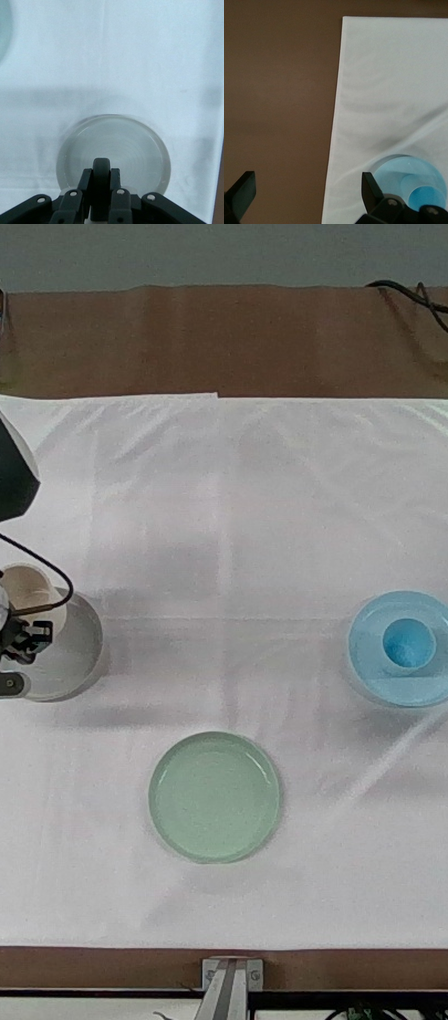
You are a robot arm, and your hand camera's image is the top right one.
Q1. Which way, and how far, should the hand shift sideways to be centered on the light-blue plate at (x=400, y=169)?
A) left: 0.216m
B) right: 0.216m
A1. B)

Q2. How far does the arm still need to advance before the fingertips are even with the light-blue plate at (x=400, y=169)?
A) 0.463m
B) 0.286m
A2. B)

